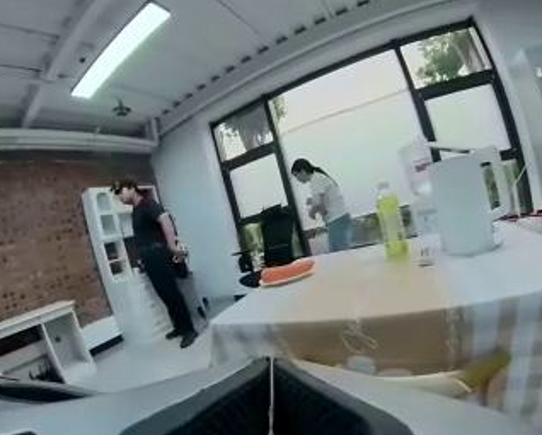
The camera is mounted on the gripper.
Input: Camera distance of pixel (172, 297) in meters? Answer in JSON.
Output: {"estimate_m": 2.46}
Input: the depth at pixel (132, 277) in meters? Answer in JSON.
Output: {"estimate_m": 2.75}
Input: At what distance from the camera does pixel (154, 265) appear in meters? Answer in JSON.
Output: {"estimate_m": 2.37}
